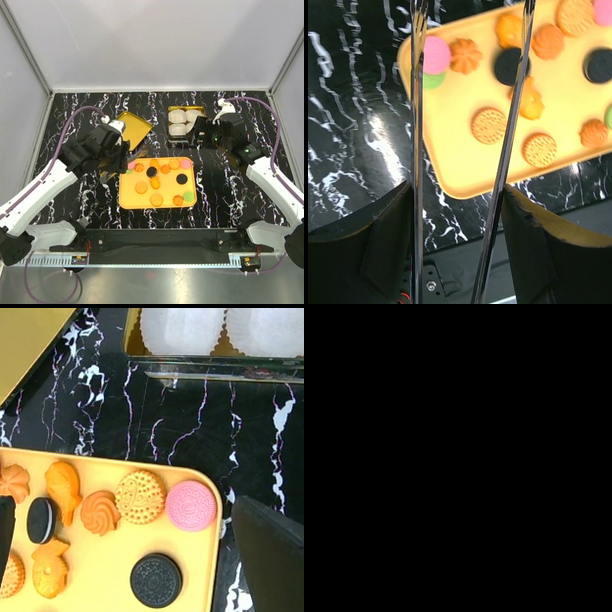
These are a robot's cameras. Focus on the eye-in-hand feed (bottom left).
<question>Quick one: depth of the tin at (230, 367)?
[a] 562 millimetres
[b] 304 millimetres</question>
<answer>[b] 304 millimetres</answer>
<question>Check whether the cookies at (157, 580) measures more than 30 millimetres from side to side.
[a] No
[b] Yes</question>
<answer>[b] Yes</answer>
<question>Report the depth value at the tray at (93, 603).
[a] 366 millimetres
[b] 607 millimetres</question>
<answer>[a] 366 millimetres</answer>
